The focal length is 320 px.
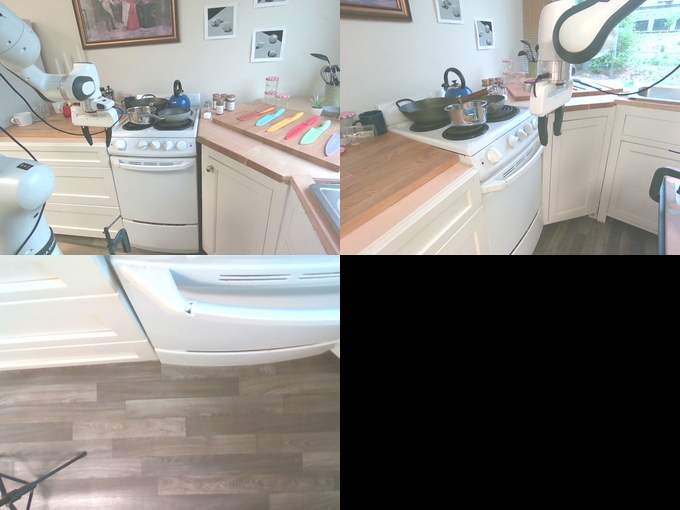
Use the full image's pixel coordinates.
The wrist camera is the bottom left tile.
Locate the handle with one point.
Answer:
[239,313]

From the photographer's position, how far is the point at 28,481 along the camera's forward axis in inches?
53.95
